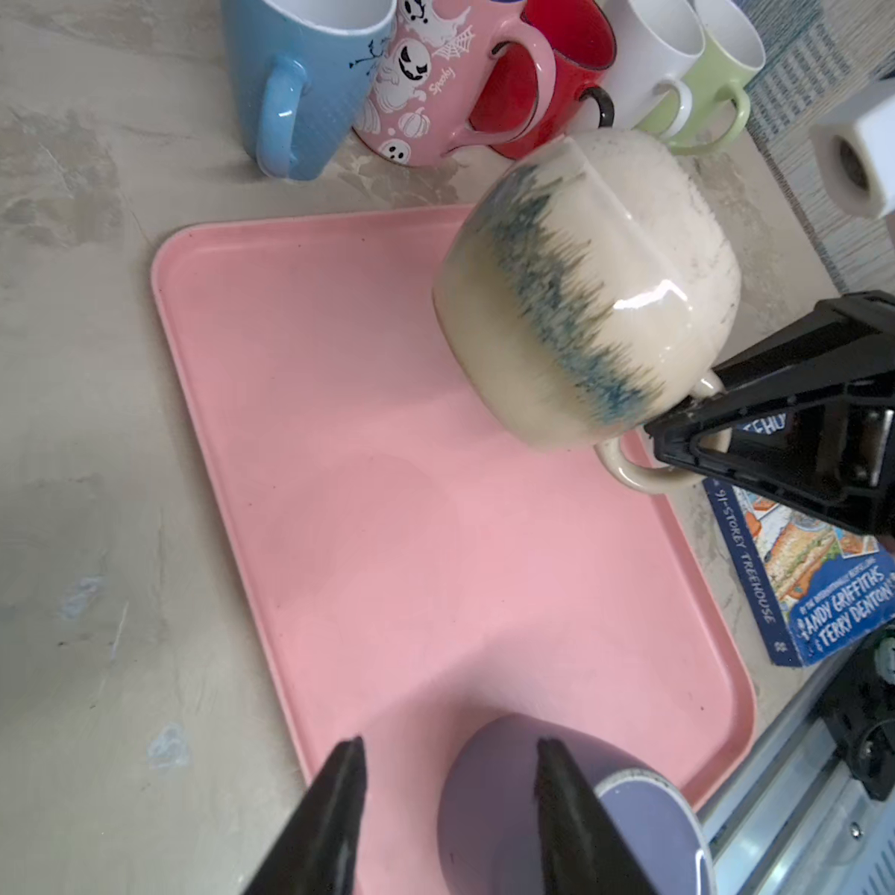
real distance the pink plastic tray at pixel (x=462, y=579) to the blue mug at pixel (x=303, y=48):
10.1 inches
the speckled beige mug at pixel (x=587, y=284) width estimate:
3.9 inches
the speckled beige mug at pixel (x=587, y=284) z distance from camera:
5.9 inches
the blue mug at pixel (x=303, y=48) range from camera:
9.1 inches
